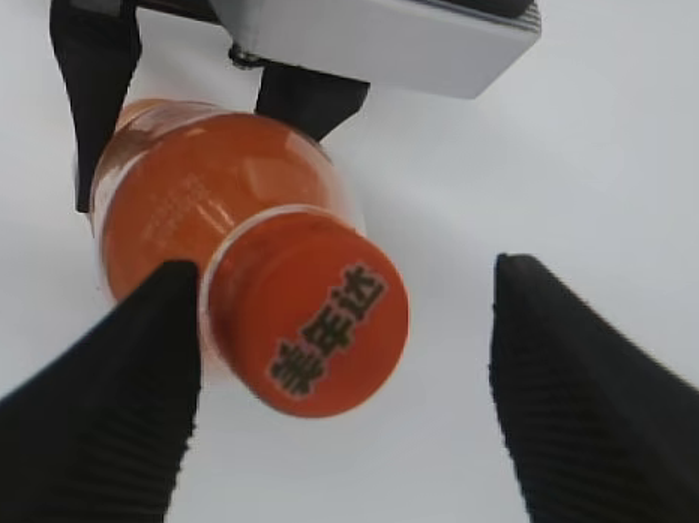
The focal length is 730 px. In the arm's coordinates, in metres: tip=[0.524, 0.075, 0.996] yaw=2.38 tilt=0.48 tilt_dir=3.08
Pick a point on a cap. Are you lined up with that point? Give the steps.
Cap: pixel (314, 310)
Going straight down, the gripper lands at: (352, 316)
Gap right in the picture ~ -0.010 m
Gap up in the picture ~ 0.006 m
Picture right, in the arm's axes = (cos(yaw), sin(yaw)) = (cos(2.38), sin(2.38)) = (-0.724, 0.690)
Picture up, in the arm's axes = (-sin(yaw), cos(yaw)) = (-0.690, -0.724)
Move = gap right * picture right + gap up * picture up = -0.010 * (-0.724, 0.690) + 0.006 * (-0.690, -0.724) = (0.003, -0.011) m
Target = tip + move = (0.524, 0.075) + (0.003, -0.011) = (0.527, 0.064) m
Length of the move = sqrt(0.003**2 + (-0.011)**2) = 0.011 m
Lined up (within 0.02 m)? 0.011 < 0.02, so yes
